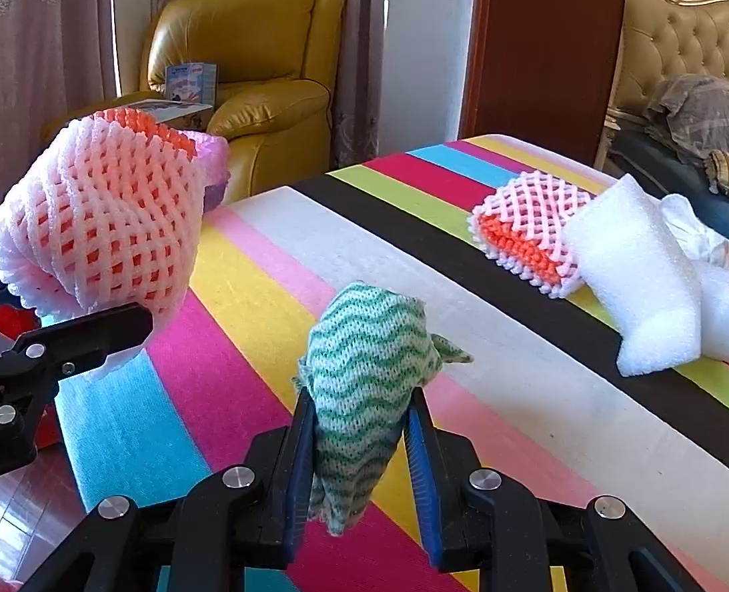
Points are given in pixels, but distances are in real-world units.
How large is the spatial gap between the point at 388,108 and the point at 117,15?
3.984 ft

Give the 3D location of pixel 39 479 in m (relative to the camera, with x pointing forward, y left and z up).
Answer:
(0.724, 0.829, -0.465)

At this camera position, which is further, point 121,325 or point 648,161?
point 648,161

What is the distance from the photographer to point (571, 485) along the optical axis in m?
0.14

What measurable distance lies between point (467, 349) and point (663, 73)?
2016 millimetres

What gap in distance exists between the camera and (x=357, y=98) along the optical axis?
1.61 metres

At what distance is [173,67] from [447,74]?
98.1 cm

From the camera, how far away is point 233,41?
1.25 m

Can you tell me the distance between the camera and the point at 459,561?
0.204 ft

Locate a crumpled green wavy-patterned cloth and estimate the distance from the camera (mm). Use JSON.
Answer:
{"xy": [365, 367], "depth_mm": 106}

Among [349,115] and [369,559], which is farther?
[349,115]

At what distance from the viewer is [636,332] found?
7.31 inches

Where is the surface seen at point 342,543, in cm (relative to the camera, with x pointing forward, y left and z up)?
(12.8, 0.8, -8.8)

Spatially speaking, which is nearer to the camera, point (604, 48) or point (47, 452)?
point (604, 48)

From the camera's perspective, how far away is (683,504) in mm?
126

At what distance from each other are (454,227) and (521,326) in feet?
0.38

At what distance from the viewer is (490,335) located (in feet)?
0.71

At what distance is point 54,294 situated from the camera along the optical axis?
5.12 inches
